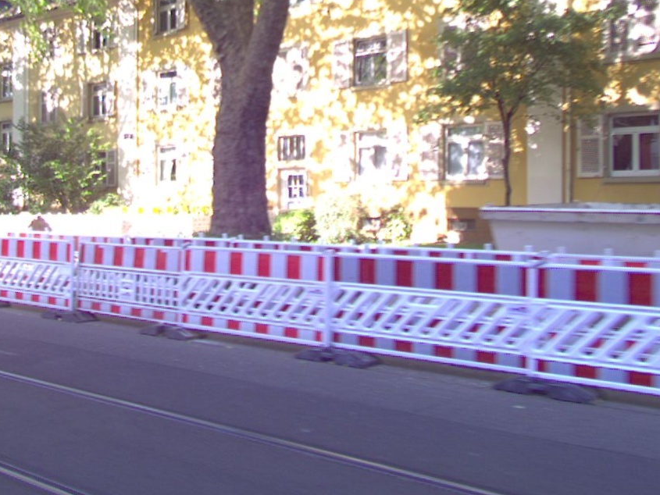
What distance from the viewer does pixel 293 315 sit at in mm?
10036

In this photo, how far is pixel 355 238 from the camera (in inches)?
883

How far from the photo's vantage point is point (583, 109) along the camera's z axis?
703 inches

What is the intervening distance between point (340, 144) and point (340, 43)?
3.20 m

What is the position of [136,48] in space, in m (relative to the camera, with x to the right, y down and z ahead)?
(-7.79, -7.81, 30.21)

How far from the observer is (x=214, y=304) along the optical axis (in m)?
10.9

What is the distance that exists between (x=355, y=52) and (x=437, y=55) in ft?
9.56

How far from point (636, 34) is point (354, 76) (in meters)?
8.15

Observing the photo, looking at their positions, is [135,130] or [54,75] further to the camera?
[54,75]

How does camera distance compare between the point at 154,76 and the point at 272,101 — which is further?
the point at 154,76

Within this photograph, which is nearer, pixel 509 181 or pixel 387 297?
pixel 387 297

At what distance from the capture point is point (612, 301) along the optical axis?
6.66 metres

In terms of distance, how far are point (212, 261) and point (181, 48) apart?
21.9 metres

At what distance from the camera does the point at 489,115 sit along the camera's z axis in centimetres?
2268

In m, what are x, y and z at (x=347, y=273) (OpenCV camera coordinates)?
(0.15, 0.25, 7.97)

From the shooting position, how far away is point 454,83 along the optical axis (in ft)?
64.1

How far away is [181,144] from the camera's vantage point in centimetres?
2906

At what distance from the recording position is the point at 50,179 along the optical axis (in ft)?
96.1

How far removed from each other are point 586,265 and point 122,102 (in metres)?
26.3

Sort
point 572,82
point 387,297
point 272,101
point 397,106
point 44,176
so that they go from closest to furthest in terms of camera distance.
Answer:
point 387,297 < point 272,101 < point 572,82 < point 397,106 < point 44,176

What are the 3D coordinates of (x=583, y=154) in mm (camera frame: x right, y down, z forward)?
(6447, -2375, 21332)

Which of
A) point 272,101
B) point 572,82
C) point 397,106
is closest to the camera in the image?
point 272,101

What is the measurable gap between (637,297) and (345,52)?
19.6 m
